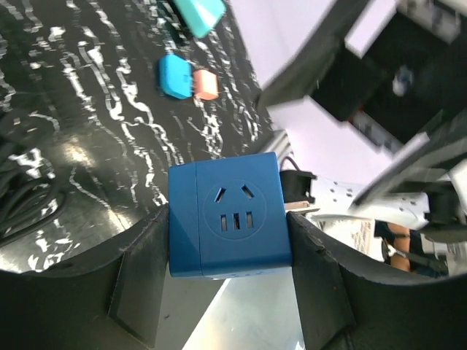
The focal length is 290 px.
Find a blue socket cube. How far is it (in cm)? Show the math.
Position in the image: (228, 222)
Edges: (217, 160), (232, 276)
Size in the image = sqrt((232 - 217)**2 + (276 - 160)**2) = 117 px
Physical size ~ 5.9 cm
Distance from the camera = focal length * physical size / size in the image = 290 * 5.9 / 117 = 14.6 cm
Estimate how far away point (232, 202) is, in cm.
14.1
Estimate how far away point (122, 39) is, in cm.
40.8
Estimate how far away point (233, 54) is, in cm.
65.4
